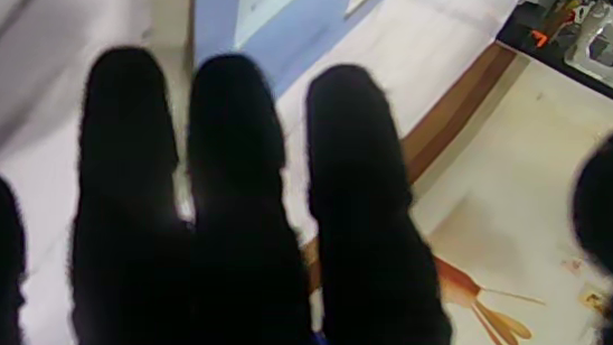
Taking depth into account, pixel column 578, row 87 and pixel column 323, row 103 are 753 millimeters apart.
As for pixel column 244, row 164 and pixel column 578, row 87, the farther away is pixel column 578, row 87.
The distance between the lens and pixel column 471, row 271 is 675 millimeters.
The picture puts pixel column 484, row 277 at a depth of 672 millimeters.
Between pixel column 553, row 251 and pixel column 31, row 8, the greater distance from the camera belongs to pixel column 553, row 251.
From the viewpoint of this photo, pixel column 323, row 103 is 119 millimeters away.
The distance of pixel column 244, row 164 from pixel column 31, row 8 is about 54 millimeters.
